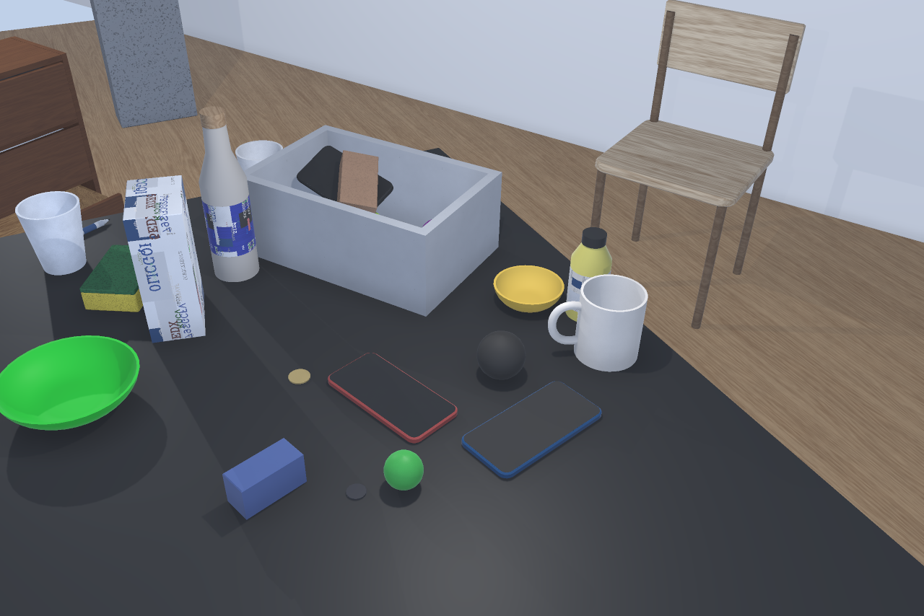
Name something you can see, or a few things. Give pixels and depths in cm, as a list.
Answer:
- bowl [528,288]: 114.7 cm
- box [358,180]: 114.4 cm

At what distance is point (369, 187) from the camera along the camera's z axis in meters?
1.142

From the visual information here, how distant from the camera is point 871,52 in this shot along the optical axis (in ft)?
9.636

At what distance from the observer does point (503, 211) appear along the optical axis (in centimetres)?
132.8

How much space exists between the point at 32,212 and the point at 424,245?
0.546m

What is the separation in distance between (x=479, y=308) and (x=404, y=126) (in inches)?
115.13

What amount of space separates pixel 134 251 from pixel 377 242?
0.937ft

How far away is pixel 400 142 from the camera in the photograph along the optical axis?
148.24 inches

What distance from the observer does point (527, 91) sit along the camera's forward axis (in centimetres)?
379.3

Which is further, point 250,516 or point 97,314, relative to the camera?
point 97,314

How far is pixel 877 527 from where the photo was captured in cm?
82.9

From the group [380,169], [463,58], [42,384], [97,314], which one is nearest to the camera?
[42,384]

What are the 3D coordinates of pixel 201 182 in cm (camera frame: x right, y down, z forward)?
(-32.8, -15.8, 108.1)

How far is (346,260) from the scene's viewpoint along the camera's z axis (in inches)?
44.12

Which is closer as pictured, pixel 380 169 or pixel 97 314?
pixel 97 314

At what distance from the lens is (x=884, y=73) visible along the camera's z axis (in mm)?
2946

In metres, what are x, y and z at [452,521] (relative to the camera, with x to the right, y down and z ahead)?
(-0.009, 0.206, 0.825)

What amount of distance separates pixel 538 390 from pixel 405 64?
3.397 meters
